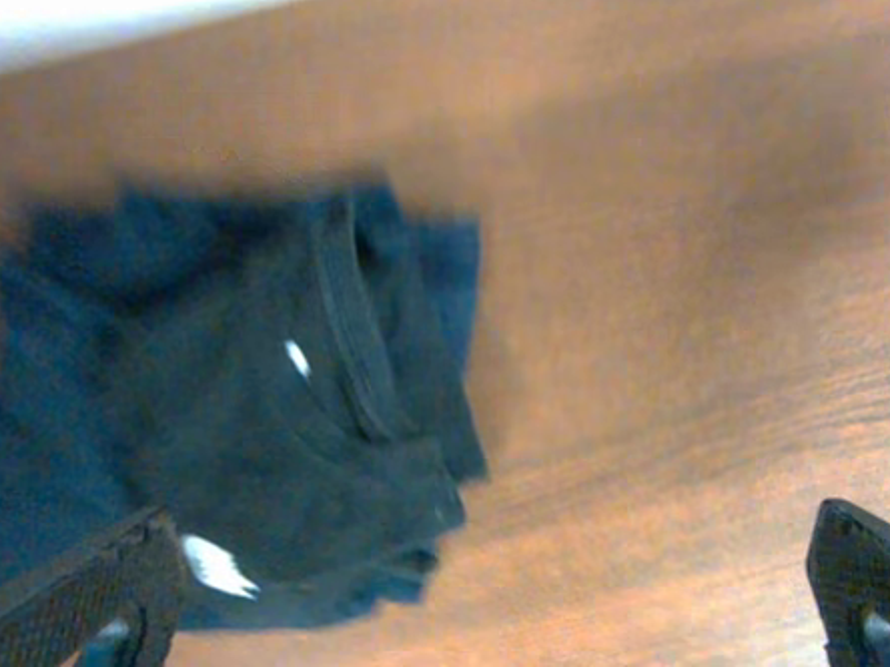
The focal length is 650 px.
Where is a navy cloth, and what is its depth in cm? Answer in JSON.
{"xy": [149, 409], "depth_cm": 34.1}
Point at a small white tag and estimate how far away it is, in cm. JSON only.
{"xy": [211, 559], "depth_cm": 33.2}
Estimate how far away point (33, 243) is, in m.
0.44
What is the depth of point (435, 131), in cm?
46.6
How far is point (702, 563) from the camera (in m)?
0.40
